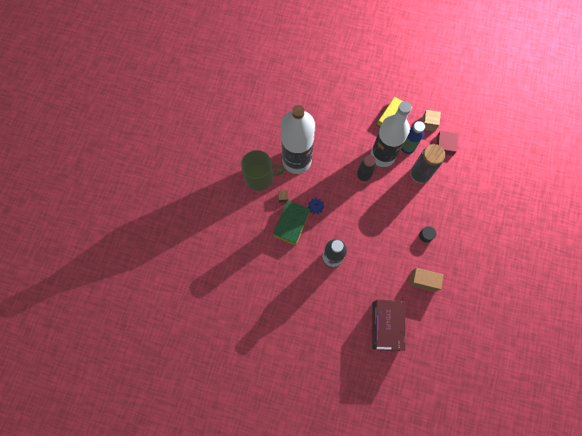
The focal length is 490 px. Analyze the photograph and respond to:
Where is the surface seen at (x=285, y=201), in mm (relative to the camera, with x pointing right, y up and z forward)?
(-16, 47, 1431)

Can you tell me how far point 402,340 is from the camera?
1254 mm

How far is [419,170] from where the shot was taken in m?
1.380

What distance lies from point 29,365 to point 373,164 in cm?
108.1

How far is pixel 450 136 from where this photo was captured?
57.46 inches

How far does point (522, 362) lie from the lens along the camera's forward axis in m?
1.313

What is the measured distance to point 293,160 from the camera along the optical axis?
136.5 cm

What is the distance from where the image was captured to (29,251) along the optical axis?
55.07 inches

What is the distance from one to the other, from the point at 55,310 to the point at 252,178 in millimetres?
655

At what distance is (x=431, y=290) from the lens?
1354mm

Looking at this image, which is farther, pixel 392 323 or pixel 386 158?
pixel 386 158

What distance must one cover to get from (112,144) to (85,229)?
0.274m

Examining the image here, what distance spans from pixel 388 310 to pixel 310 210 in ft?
1.174

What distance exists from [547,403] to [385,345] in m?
0.465

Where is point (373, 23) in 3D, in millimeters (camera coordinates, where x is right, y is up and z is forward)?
(272, 639, 1604)

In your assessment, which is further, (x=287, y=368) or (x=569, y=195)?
(x=569, y=195)

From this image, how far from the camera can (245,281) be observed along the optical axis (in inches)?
54.09

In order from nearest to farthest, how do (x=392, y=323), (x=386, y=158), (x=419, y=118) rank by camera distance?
(x=392, y=323) < (x=386, y=158) < (x=419, y=118)

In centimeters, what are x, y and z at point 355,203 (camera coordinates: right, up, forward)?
(19.0, 4.2, 143.6)

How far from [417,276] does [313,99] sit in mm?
628

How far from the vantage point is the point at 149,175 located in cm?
146.1

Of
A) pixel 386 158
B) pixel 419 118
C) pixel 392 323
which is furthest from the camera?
pixel 419 118
